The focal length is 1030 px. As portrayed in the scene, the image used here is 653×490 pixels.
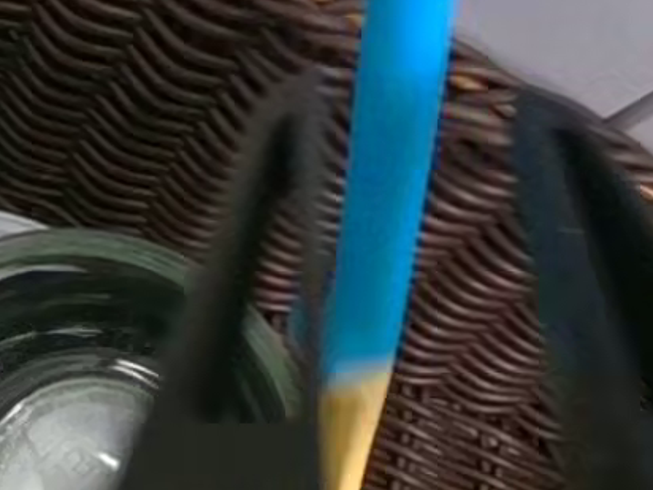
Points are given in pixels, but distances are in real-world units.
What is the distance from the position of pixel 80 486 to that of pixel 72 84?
82mm

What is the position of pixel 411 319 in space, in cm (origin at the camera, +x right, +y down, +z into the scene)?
(2.0, 1.7, 24.8)

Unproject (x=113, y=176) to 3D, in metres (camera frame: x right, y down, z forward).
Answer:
(-0.048, -0.016, 0.233)

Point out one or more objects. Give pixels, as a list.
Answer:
- spoon (393, 194)

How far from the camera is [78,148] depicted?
0.748ft

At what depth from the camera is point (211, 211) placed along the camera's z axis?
23.1 cm

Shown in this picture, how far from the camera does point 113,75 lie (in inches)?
8.04

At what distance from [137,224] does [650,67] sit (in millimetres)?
125

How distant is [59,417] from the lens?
0.580 feet

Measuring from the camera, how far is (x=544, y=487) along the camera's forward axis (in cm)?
28.0

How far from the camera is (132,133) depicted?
21.8cm

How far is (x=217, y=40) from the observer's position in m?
0.19

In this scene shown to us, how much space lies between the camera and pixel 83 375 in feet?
0.59
